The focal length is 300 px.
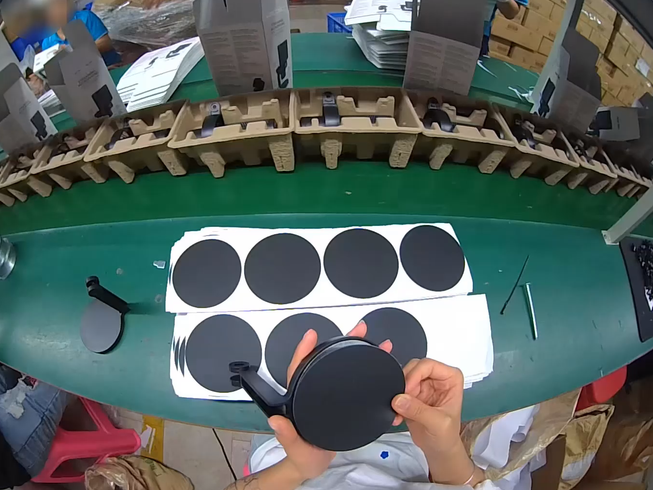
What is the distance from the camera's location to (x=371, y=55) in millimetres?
751

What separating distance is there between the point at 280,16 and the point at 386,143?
1.159ft

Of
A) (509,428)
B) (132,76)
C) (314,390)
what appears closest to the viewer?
(314,390)

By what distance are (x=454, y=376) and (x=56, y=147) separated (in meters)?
0.916

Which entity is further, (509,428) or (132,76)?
(132,76)

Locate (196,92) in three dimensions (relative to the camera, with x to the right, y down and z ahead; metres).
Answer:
(-0.403, -0.506, 0.805)

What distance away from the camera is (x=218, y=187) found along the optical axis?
0.544m

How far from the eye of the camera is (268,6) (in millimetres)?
439

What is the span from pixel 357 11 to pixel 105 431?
1712 millimetres

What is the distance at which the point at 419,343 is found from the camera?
33.5 cm

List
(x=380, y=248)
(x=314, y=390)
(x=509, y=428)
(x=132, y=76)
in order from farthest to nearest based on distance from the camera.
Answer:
(x=132, y=76) → (x=509, y=428) → (x=380, y=248) → (x=314, y=390)

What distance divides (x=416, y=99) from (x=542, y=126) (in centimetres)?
34.0

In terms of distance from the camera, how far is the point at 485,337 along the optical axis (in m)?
0.342

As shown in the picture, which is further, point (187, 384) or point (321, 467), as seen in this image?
point (187, 384)

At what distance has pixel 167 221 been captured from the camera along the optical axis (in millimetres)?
490

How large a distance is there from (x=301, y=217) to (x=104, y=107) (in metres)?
0.601

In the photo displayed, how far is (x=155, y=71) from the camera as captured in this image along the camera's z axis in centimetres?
69.7

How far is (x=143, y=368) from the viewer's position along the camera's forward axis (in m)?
0.356

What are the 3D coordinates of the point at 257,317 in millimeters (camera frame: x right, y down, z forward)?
(-82, 86, 339)

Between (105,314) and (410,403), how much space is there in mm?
476

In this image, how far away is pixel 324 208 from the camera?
1.696 ft

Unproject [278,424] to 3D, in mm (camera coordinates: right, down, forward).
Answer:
(-31, 126, 180)

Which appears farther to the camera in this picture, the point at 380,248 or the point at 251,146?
the point at 251,146
